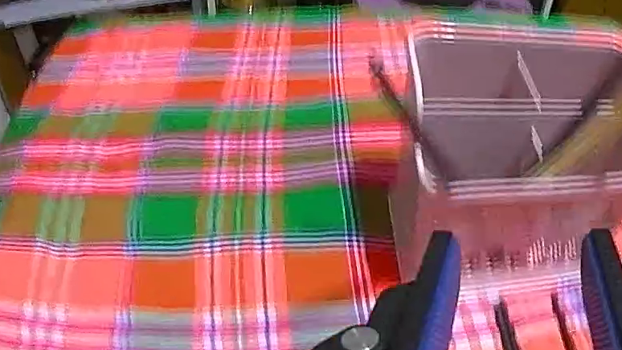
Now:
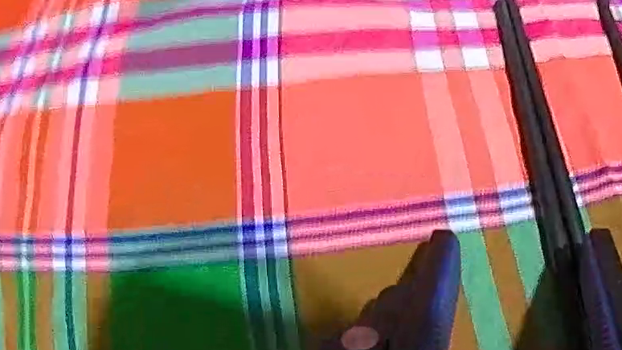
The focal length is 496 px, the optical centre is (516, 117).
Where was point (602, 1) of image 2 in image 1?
[554, 296]
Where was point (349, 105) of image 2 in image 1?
out of view
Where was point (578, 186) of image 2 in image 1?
out of view
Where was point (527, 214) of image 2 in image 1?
out of view
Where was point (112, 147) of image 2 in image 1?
out of view
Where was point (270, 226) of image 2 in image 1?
out of view
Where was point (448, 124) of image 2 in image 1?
out of view
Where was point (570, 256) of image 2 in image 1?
out of view
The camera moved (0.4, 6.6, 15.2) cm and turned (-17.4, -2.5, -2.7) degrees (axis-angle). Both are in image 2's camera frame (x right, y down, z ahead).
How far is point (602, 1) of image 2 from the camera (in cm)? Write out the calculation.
Match in image 1: (554, 296)
Lens distortion: too large to triangulate
Depth by eye: about 18.5 cm
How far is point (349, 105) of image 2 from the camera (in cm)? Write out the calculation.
Match in image 1: out of view, so can't triangulate
Depth by eye: about 13.8 cm
